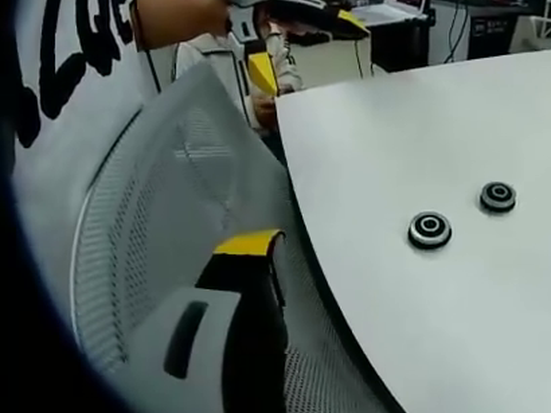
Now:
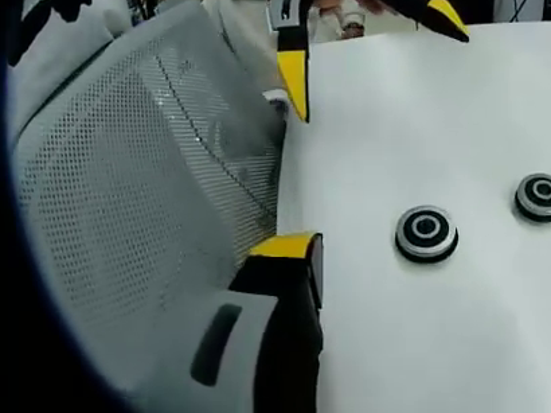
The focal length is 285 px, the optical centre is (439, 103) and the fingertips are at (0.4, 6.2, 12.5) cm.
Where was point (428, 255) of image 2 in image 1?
[434, 242]
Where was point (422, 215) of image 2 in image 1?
[426, 217]
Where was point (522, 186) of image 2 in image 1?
[484, 190]
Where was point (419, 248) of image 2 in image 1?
[427, 238]
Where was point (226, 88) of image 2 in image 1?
[239, 140]
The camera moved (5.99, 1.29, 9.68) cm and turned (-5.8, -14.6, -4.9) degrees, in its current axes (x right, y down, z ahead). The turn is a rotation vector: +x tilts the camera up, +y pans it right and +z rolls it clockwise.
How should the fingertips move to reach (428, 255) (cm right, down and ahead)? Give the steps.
In image 1: (434, 242)
Lens distortion: large, but it has little effect on this depth
Without the rotation = (434, 242) rotated by (5.8, 14.6, 4.9) degrees = (496, 213)
Parallax in x = 496 − 428 = 68 px
Pixels from centre = 496 − 439 = 57 px
Depth = (focal length × move right − pixels from centre × move ahead) / parallax = (285 × 5.99 − 57 × 9.68) / 68 = (1707.15 − 551.76) / 68 = 1155.39 / 68 = 17.0 cm
Right of the camera ≈ -0.7 cm
Down from the camera ≈ 10.0 cm
From the fingertips = (right, down, depth) − fingertips = (-0.7, 10.0, 17.0) − (0.4, 6.2, 12.5) = (-1.1, 3.8, 4.5) cm
Between the fingers? no
